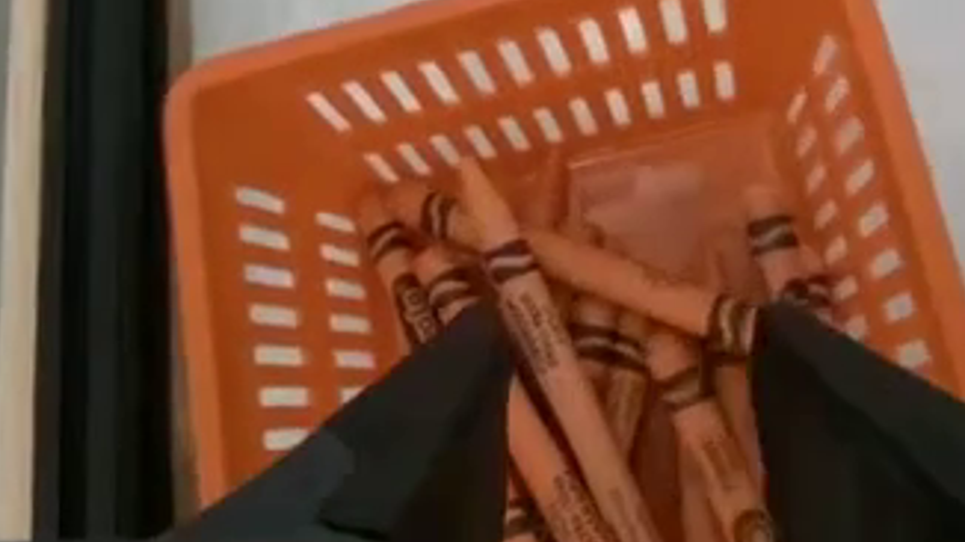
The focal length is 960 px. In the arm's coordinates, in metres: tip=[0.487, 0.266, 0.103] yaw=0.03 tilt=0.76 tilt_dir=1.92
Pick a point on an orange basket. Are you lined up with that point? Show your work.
Orange basket: pixel (688, 45)
Where the gripper would land if lowered straight down: (712, 425)
Gap right in the image ≈ 0.003 m
Gap up in the image ≈ 0.064 m
Image right, in the arm's axes = (cos(yaw), sin(yaw)) = (cos(0.03), sin(0.03)) = (1.000, 0.030)
Image up, in the arm's axes = (-sin(yaw), cos(yaw)) = (-0.030, 1.000)
Move = gap right × image right + gap up × image up = 0.003 × (1.000, 0.030) + 0.064 × (-0.030, 1.000) = (0.001, 0.064) m
New position = tip + move = (0.487, 0.266) + (0.001, 0.064) = (0.488, 0.330) m
Length of the move = √(0.001² + 0.064²) = 0.064 m
Lined up (within 0.02 m)? 0.064 ≥ 0.02, so no
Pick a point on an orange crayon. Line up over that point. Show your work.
Orange crayon: pixel (528, 312)
Where the gripper would land if lowered straight down: (712, 425)
Gap right in the image ≈ -0.032 m
Gap up in the image ≈ 0.021 m
Image right, in the arm's axes = (cos(yaw), sin(yaw)) = (cos(0.03), sin(0.03)) = (1.000, 0.030)
Image up, in the arm's axes = (-sin(yaw), cos(yaw)) = (-0.030, 1.000)
Move = gap right × image right + gap up × image up = -0.032 × (1.000, 0.030) + 0.021 × (-0.030, 1.000) = (-0.033, 0.020) m
New position = tip + move = (0.487, 0.266) + (-0.033, 0.020) = (0.454, 0.286) m
Length of the move = √((-0.033)² + 0.020²) = 0.039 m
Already lined up (within 0.02 m)? 0.039 ≥ 0.02, so no
